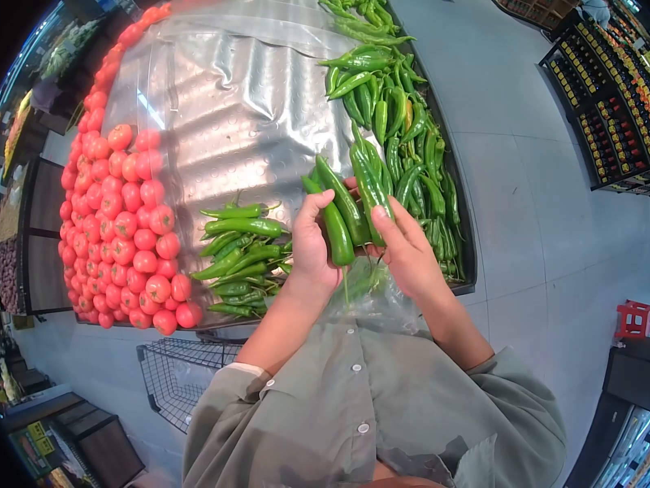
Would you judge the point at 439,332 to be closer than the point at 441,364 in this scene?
No

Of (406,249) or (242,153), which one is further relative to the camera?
(242,153)

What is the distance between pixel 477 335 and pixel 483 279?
1407 millimetres

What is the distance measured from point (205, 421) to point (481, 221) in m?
1.780

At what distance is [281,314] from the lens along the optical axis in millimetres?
315

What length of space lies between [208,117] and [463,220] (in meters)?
0.668

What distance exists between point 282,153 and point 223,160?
0.453ft

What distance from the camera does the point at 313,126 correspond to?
0.507 meters

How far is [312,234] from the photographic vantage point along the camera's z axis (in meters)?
0.285

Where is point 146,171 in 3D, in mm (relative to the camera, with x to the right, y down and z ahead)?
(-402, -163, 439)

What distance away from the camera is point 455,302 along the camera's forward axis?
28.2cm

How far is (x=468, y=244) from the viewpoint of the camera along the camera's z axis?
1.790 ft

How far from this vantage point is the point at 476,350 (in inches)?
11.93

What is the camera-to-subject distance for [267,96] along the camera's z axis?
481 mm

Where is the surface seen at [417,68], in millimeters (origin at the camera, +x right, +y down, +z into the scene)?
(274, -558, 610)

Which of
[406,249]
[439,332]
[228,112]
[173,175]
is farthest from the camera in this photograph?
[173,175]

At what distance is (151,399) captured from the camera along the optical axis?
0.830m

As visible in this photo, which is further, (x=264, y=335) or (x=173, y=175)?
(x=173, y=175)

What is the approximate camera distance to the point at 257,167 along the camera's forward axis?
1.685 ft

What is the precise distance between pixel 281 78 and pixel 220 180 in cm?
28.2

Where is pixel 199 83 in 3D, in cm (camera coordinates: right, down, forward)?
(-30.3, -37.6, 44.7)

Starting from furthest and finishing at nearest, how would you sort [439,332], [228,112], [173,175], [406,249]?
[173,175] → [228,112] → [439,332] → [406,249]

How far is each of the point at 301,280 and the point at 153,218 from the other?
1.426 feet
